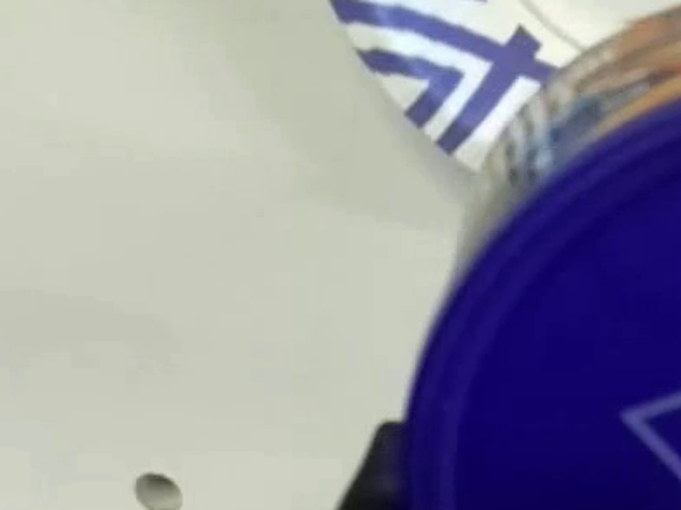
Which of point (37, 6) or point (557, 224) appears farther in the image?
point (37, 6)

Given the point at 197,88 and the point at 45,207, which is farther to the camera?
the point at 45,207

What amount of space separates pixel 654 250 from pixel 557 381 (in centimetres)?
1.6

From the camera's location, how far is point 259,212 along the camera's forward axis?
0.320 meters

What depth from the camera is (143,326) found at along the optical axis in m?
0.341

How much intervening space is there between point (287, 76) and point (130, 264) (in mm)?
68

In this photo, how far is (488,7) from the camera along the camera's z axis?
0.895 ft

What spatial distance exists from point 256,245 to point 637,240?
0.213m

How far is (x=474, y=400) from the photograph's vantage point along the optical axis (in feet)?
0.405

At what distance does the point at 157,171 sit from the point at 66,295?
0.046 m

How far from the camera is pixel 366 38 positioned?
0.845 feet

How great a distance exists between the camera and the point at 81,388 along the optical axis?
0.355 metres

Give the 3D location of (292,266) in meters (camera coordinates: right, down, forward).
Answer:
(-0.011, 0.003, 0.323)

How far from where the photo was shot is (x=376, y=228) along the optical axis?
12.31 inches

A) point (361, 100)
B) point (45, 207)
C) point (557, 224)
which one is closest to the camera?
point (557, 224)

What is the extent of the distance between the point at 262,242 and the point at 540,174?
20.3 cm

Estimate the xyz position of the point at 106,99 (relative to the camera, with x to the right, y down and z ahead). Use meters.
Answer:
(-0.055, -0.037, 0.320)

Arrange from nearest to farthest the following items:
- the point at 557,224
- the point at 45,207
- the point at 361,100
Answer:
1. the point at 557,224
2. the point at 361,100
3. the point at 45,207

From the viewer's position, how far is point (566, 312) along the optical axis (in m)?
0.119

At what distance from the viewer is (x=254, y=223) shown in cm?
32.1

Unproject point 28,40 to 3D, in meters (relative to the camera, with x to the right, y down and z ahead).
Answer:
(-0.073, -0.051, 0.319)

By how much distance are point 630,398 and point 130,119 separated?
21.9 cm
